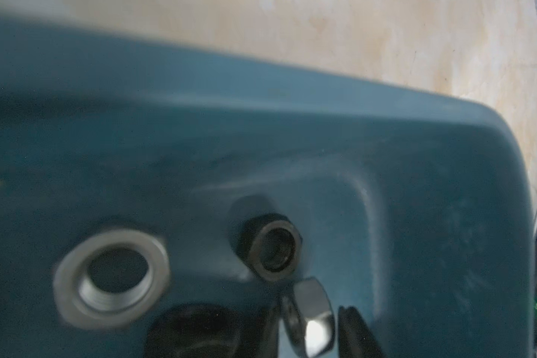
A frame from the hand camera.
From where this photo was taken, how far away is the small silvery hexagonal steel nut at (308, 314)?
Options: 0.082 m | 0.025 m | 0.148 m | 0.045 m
0.082 m

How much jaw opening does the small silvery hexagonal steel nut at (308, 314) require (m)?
0.018 m.

